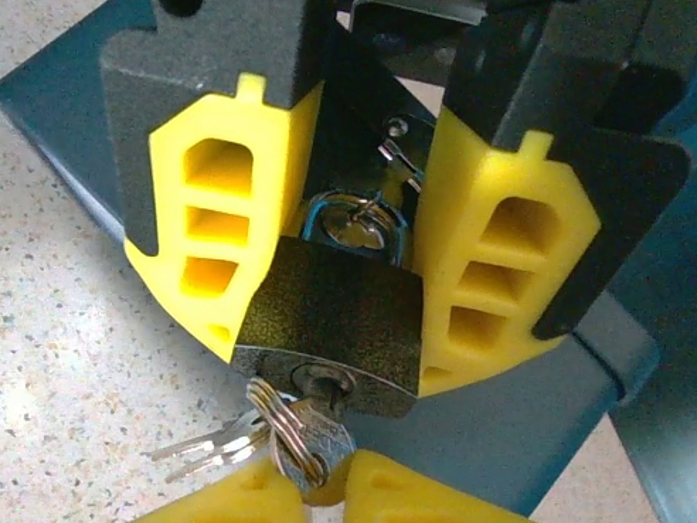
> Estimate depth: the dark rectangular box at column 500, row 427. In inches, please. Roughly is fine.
About 5 inches.
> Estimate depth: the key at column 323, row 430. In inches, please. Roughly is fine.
About 3 inches.
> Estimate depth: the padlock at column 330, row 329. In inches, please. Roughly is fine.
About 4 inches.
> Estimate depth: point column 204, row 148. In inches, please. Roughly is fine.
About 3 inches.
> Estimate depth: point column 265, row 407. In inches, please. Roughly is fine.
About 4 inches.
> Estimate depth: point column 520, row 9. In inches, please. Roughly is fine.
About 3 inches.
